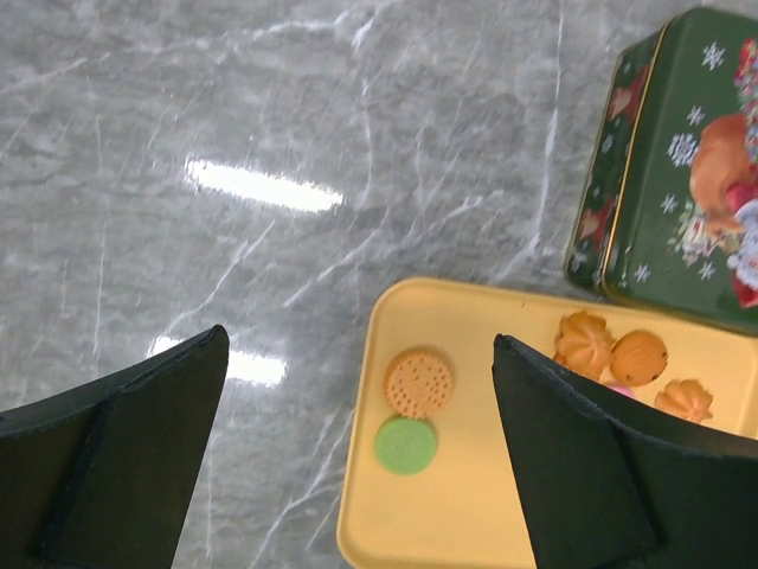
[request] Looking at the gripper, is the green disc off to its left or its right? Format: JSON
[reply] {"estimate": "right"}
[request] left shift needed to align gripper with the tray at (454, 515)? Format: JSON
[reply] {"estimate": false}
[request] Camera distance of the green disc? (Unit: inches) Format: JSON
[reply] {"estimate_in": 12.9}
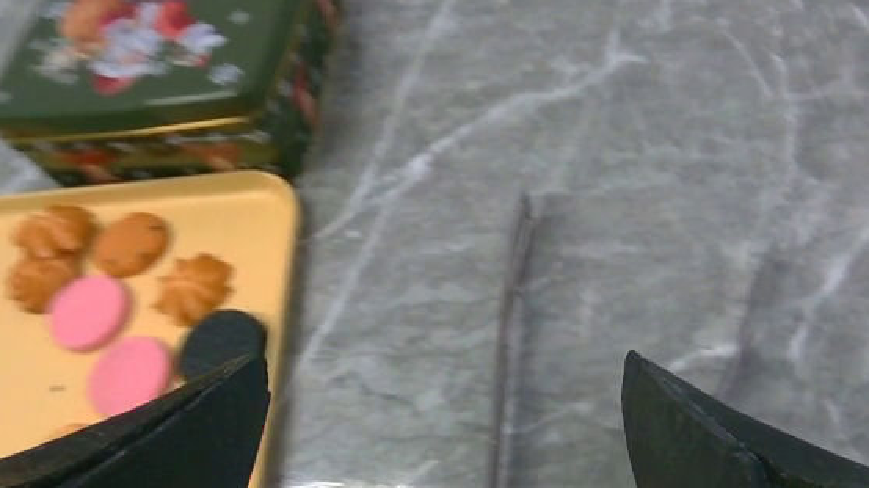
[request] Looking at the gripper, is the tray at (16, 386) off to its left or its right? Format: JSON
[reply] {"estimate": "left"}
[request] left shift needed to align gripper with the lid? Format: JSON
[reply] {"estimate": true}
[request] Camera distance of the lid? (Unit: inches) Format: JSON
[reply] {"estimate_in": 13.4}
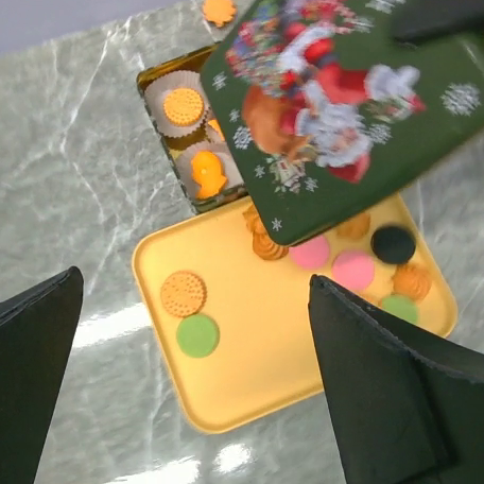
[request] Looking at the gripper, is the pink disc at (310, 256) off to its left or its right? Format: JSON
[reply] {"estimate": "right"}
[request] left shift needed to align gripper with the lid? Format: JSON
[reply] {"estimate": false}
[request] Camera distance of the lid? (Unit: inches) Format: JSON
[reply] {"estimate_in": 10.2}
